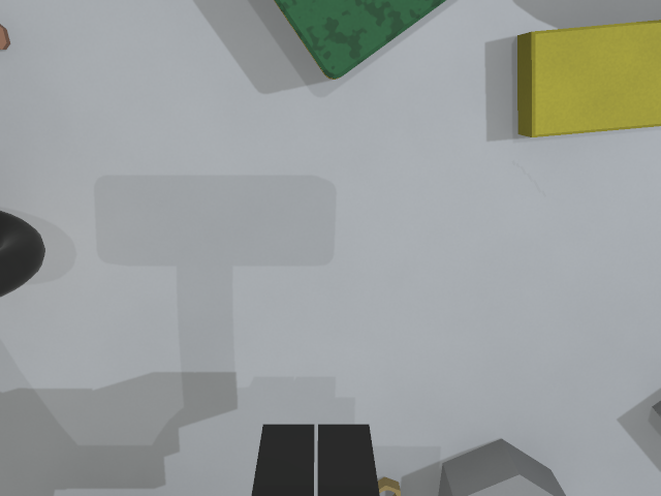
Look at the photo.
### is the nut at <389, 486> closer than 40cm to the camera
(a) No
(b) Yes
b

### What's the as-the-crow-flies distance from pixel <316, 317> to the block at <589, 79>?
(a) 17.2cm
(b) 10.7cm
b

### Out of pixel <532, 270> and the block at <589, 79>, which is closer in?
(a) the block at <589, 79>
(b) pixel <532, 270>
a

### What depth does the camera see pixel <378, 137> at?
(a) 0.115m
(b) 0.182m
b

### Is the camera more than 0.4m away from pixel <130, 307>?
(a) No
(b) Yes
a

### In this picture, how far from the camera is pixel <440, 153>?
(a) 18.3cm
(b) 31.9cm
a

